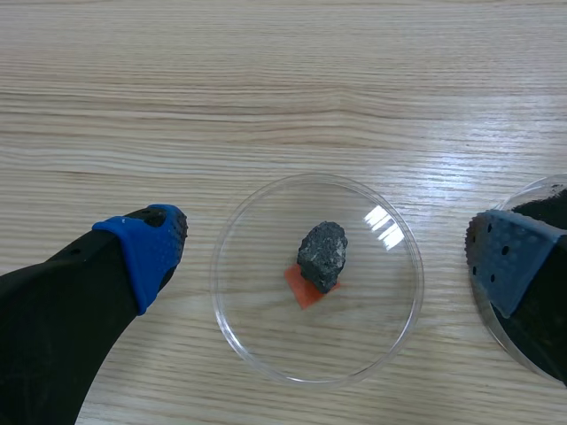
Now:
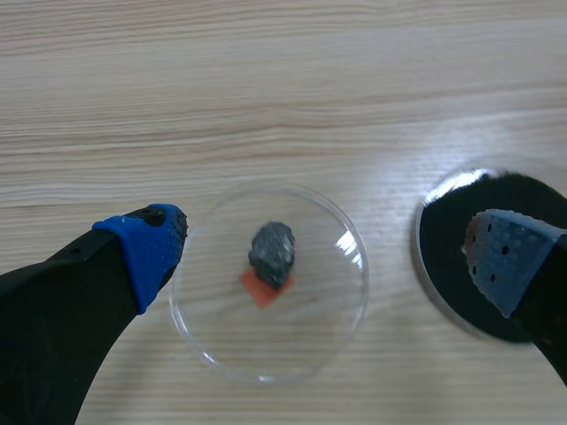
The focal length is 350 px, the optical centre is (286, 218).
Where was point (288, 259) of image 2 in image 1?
[339, 265]
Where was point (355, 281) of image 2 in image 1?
[405, 292]
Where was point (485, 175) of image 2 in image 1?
[564, 191]
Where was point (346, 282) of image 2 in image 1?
[396, 293]
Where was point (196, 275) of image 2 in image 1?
[238, 265]
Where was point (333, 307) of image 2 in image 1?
[379, 317]
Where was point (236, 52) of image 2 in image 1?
[299, 20]
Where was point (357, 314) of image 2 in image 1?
[403, 328]
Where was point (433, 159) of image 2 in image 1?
[508, 167]
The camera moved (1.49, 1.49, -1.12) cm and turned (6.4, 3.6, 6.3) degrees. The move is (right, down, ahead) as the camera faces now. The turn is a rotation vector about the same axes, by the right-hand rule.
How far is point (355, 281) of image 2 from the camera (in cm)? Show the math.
Same point in image 1: (405, 292)
Lens distortion: small
With the camera's turn undone = (405, 292) rotated by (-6.4, -3.6, -6.3) degrees = (393, 319)
Parallax in x = 393 − 355 = 38 px
Pixels from centre = 393 − 286 = 107 px
Depth = (focal length × move right − pixels from centre × move ahead) / parallax = (350 × 1.49 − 107 × (-1.12)) / 38 = (521.5 − (-119.84)) / 38 = 641.34 / 38 = 16.9 cm
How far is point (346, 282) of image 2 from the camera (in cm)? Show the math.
Same point in image 1: (396, 293)
Lens distortion: small
With the camera's turn undone = (396, 293) rotated by (-6.4, -3.6, -6.3) degrees = (385, 322)
Parallax in y = 322 − 282 = 40 px
Pixels from centre = 322 − 218 = 104 px
Depth = (focal length × move down − pixels from centre × move ahead) / parallax = (350 × 1.49 − 104 × (-1.12)) / 40 = (521.5 − (-116.48)) / 40 = 637.98 / 40 = 15.9 cm
